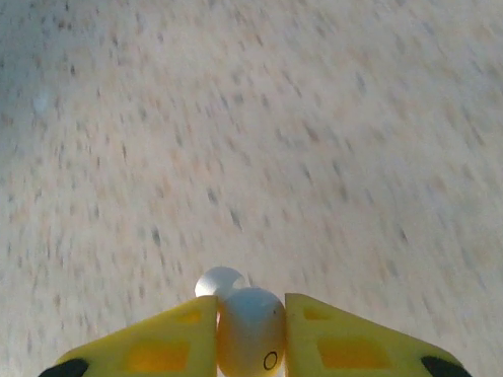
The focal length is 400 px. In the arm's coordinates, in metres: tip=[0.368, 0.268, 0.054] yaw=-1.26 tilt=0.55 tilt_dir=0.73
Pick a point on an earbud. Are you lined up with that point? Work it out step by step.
Earbud: pixel (249, 332)
Going straight down, the gripper lands at: (251, 316)
Error right in the picture ≈ 0.002 m
Error up in the picture ≈ -0.001 m
Picture right, in the arm's axes = (cos(yaw), sin(yaw)) = (cos(-1.26), sin(-1.26)) = (0.306, -0.952)
Picture up, in the arm's axes = (-sin(yaw), cos(yaw)) = (0.952, 0.306)
Move = error right × picture right + error up × picture up = 0.002 × (0.306, -0.952) + (-0.001) × (0.952, 0.306) = (0.000, -0.002) m
Goal = tip + move = (0.368, 0.268) + (0.000, -0.002) = (0.368, 0.266) m
Length of the move = √(0.000² + (-0.002)²) = 0.002 m
Lined up (within 0.02 m)? 0.002 < 0.02, so yes
